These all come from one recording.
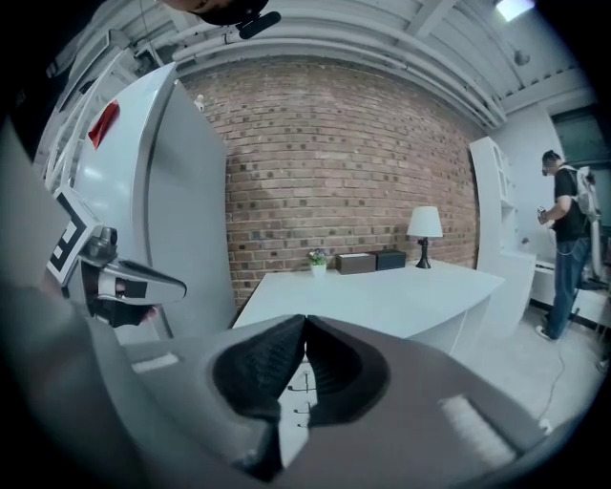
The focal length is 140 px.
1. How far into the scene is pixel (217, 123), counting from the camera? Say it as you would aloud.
Seventy-one centimetres.
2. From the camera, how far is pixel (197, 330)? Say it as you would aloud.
Forty centimetres.
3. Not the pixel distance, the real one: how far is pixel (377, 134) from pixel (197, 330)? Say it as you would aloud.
One hundred forty-seven centimetres.
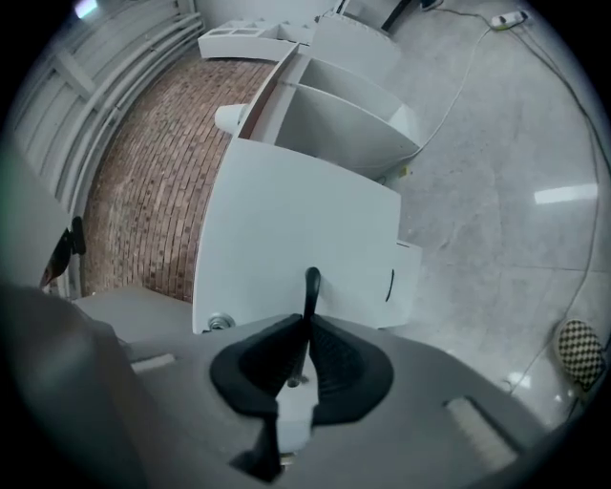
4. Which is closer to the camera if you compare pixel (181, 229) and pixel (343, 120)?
Pixel (343, 120).
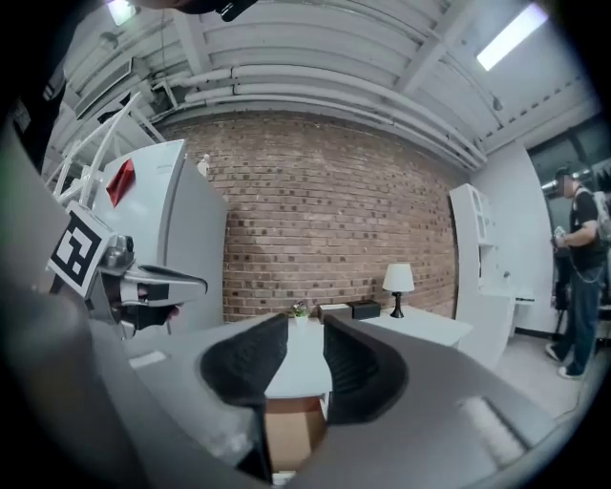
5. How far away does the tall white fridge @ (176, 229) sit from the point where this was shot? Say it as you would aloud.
Thirty-nine centimetres.
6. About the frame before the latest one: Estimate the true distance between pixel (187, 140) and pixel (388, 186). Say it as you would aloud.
One hundred forty-four centimetres.
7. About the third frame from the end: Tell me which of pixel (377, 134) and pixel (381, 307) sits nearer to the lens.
Pixel (381, 307).
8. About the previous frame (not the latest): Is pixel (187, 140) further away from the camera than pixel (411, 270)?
Yep.
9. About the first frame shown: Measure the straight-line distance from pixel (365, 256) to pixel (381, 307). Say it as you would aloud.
Thirty-seven centimetres.
